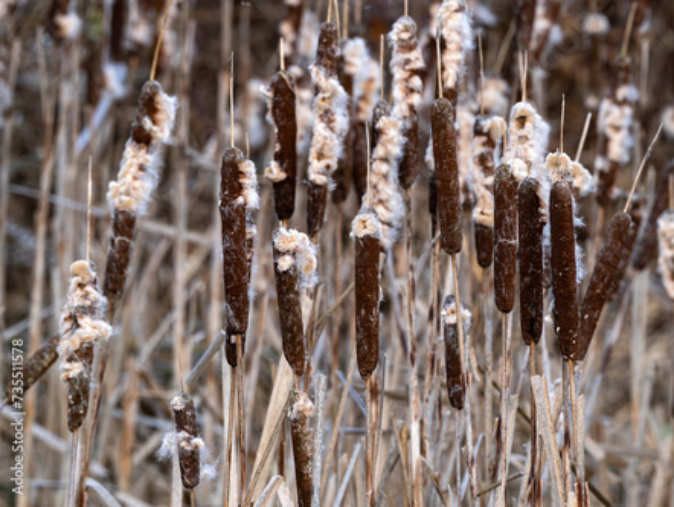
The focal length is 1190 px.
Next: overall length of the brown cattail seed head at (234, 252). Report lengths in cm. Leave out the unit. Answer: 16.5
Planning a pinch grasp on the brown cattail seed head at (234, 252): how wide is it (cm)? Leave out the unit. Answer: 2.0
